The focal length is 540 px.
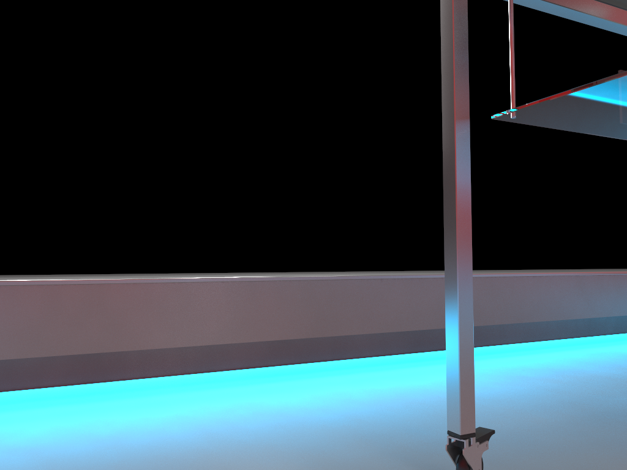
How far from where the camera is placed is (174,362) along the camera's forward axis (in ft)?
4.57

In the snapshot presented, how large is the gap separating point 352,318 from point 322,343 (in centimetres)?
22

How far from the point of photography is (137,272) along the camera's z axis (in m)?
1.94

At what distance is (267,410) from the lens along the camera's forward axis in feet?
3.44

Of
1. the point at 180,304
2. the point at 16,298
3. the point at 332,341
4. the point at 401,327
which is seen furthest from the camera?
the point at 332,341

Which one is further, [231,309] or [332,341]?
[332,341]

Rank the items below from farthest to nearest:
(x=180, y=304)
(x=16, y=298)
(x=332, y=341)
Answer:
(x=332, y=341) > (x=180, y=304) > (x=16, y=298)

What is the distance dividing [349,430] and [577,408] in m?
0.47

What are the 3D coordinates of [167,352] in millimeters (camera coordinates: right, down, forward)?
(-372, 301, 1385)

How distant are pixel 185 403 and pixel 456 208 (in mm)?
721

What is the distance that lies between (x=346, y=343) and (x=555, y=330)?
90 centimetres

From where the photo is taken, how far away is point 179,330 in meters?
1.20

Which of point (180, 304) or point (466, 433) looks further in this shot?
point (180, 304)

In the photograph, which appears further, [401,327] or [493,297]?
[493,297]

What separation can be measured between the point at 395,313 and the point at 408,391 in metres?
0.29

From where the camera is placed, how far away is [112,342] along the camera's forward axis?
1139mm

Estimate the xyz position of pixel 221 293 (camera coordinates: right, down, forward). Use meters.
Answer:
(-0.21, 0.13, 1.25)

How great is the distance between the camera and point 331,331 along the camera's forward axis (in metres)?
1.37

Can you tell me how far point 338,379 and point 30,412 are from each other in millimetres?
667

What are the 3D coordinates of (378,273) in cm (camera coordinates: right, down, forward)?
(23, 13, 191)

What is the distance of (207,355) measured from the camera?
4.69ft

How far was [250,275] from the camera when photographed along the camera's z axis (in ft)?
5.43

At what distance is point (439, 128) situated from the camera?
2.59 meters
